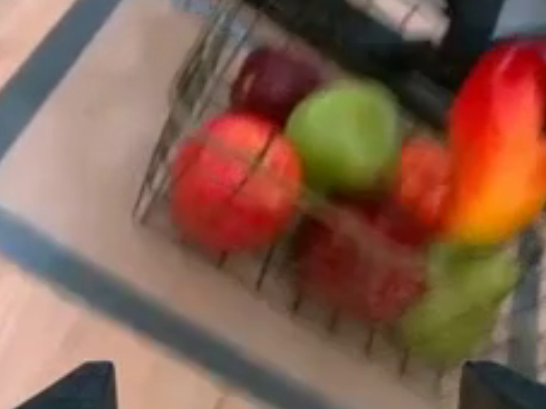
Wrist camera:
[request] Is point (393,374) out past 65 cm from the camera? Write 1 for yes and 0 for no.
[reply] 0
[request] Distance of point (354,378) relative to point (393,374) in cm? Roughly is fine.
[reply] 3 cm
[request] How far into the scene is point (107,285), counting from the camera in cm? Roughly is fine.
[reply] 45 cm
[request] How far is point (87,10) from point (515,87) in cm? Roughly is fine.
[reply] 30 cm
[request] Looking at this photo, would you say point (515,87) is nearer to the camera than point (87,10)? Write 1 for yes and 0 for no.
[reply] 1
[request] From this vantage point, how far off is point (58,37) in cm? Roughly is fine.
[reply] 53 cm
